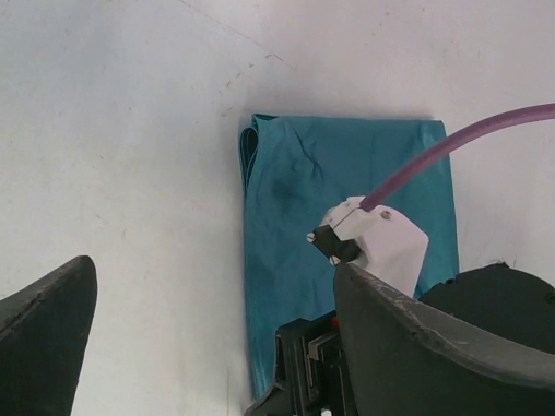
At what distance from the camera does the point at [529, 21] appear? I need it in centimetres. About 62.2 centimetres.
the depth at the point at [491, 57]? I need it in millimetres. About 563 millimetres.
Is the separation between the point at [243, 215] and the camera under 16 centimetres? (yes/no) No.
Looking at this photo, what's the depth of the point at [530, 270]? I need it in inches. About 24.3 inches.
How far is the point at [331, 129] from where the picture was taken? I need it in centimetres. About 38.8 centimetres.
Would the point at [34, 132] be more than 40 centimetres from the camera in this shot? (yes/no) No.
